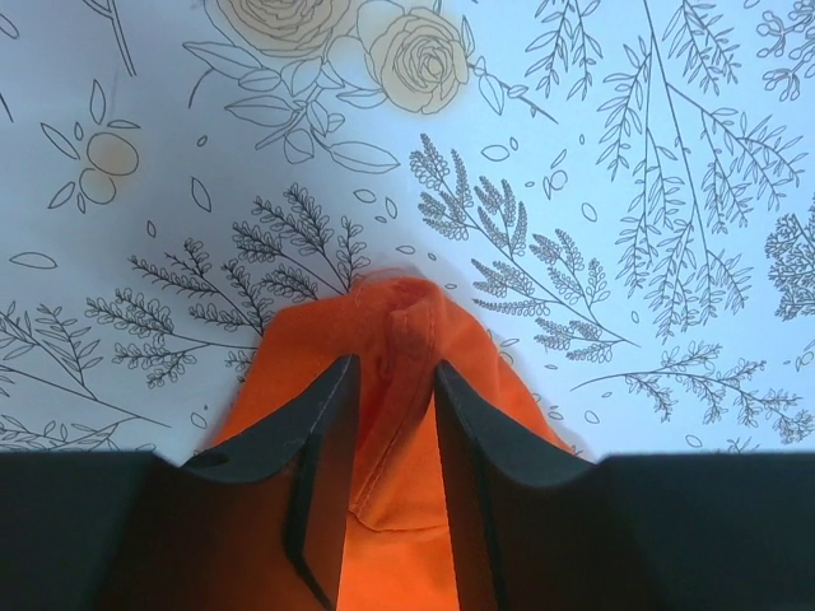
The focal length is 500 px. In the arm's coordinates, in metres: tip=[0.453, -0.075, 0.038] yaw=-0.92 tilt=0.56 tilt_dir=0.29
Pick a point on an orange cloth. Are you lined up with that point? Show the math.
Orange cloth: pixel (400, 323)
Going straight down, the gripper lands at: (392, 370)
Gap right in the image ≈ 0.003 m
Gap up in the image ≈ 0.014 m
Image right, in the arm's axes = (cos(yaw), sin(yaw)) = (cos(-0.92), sin(-0.92)) = (0.606, -0.796)
Image up, in the arm's axes = (-sin(yaw), cos(yaw)) = (0.796, 0.606)
Move = gap right × image right + gap up × image up = 0.003 × (0.606, -0.796) + 0.014 × (0.796, 0.606) = (0.013, 0.006) m
Goal = tip + move = (0.453, -0.075) + (0.013, 0.006) = (0.466, -0.069) m
Length of the move = √(0.013² + 0.006²) = 0.014 m
Lined up (within 0.02 m)? 0.014 < 0.02, so yes
